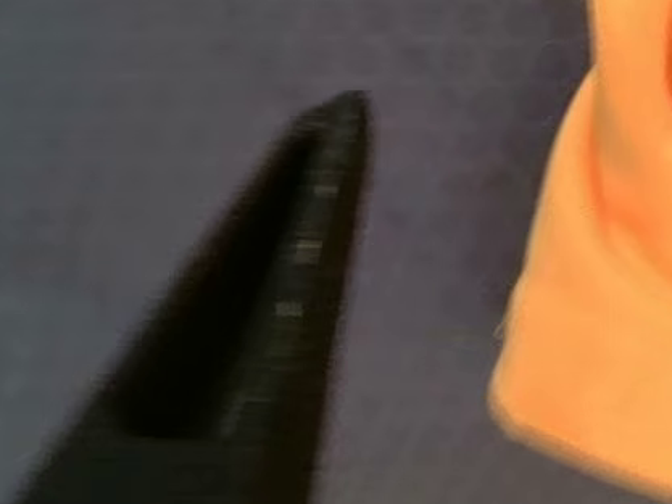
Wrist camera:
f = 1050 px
1. Checking: how far is the point at column 223, row 156 from my camera right now? Answer in m. Roughly is fine. Digits only.
0.19
2. What is the distance between the camera and the point at column 24, row 396? Answer in m. Roughly is fine. Digits only.
0.21
3. I need to know: is the point at column 471, row 284 over 0.1 m from the camera?
yes
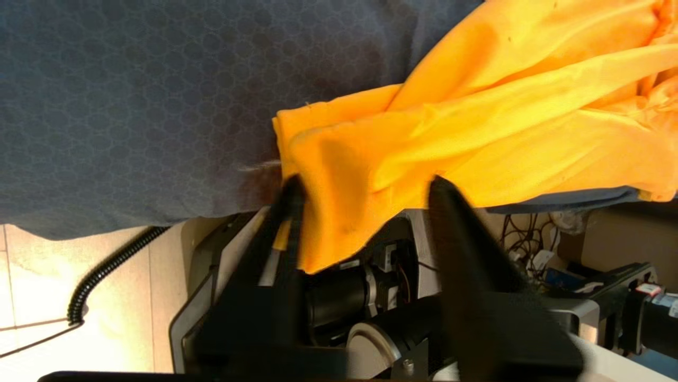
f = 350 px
4. Checking: how far is the point at column 589, row 114 from my camera right now? Answer in m. Roughly is fine. Digits only.
0.26
5. What is the distance between the camera and the point at column 87, row 171? Answer in m. Roughly is fine. Digits only.
0.14
6. I need to know: is the point at column 563, row 155 over 0.58 m from the camera?
no
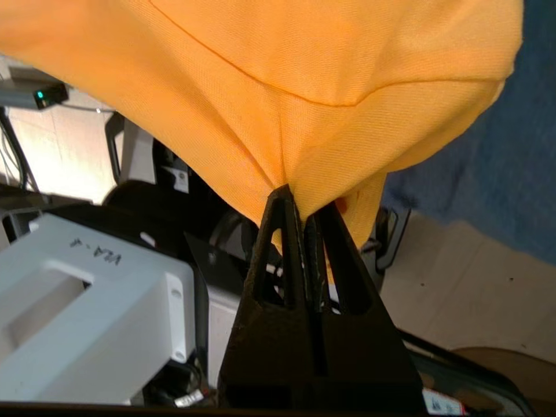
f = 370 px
7. Checking: how far is the point at column 6, row 206 from my camera right now? Answer in m. Roughly is fine. Digits only.
0.40
8. What is the distance between the camera and the point at column 479, row 349? Answer in m. Roughly is fine. Digits only.
0.98
9. I need to know: is the point at column 124, row 239 over 0.7 m from the camera?
no
